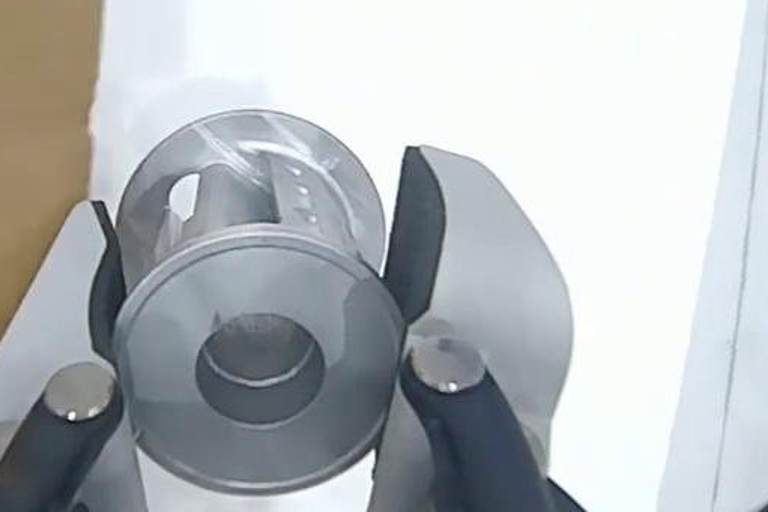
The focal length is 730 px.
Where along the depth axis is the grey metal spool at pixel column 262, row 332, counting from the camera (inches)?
4 in.
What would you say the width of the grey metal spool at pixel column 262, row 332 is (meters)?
0.04 m.
